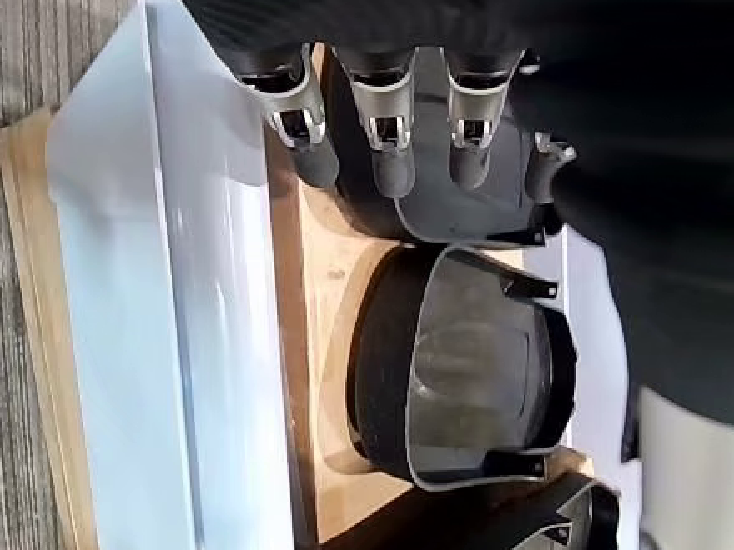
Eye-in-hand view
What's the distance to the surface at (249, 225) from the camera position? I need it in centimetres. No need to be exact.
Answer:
It's about 16 centimetres away.
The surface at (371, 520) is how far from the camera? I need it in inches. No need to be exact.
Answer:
About 12 inches.
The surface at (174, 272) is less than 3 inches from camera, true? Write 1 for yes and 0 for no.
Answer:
0
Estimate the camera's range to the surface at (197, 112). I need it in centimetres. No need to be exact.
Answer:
It's about 16 centimetres away.
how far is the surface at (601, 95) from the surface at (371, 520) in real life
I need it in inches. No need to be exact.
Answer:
Close to 12 inches.
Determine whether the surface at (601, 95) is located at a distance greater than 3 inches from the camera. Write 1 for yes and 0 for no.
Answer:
0
